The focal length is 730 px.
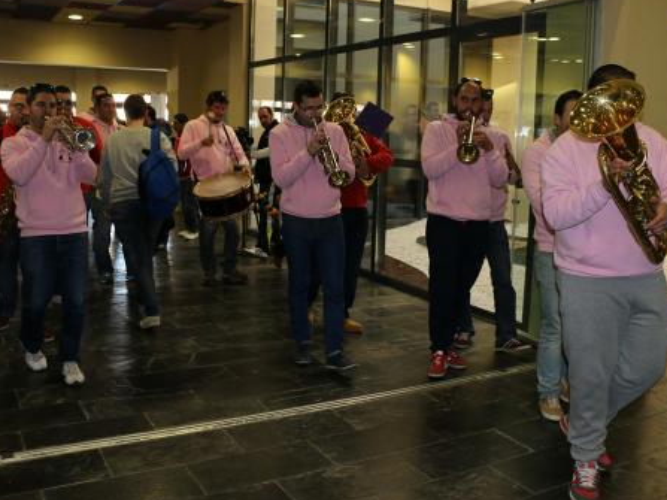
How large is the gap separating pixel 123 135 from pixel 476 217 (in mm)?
2422

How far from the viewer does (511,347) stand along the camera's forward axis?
4637 mm

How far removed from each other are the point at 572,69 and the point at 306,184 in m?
1.83

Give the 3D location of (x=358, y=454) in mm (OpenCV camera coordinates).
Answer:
(111, 889, 3215)

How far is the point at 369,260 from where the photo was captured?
7.00 m

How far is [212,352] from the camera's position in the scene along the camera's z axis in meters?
4.59

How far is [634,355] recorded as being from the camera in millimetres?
2705

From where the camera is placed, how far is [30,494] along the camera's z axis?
2809 mm

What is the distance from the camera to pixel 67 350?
13.1ft

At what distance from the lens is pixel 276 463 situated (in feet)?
10.2

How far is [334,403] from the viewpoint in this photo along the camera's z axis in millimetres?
3790

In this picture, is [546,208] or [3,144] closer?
[546,208]

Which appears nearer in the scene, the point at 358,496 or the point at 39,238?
the point at 358,496

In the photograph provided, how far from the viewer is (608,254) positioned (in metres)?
2.62

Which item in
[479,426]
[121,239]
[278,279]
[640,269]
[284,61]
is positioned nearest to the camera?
[640,269]

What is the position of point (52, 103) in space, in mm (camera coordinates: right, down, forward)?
(-1441, -752, 3787)

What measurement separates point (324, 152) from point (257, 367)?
4.37 feet

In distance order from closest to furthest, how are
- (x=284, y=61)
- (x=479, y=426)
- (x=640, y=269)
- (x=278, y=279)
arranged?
(x=640, y=269), (x=479, y=426), (x=278, y=279), (x=284, y=61)

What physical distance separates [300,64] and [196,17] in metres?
3.24

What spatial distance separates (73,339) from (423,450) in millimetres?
1977

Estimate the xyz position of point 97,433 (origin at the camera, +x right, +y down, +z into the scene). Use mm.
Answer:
(-1068, 831, 3370)

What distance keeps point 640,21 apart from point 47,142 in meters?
3.44

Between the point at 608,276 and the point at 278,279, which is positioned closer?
the point at 608,276
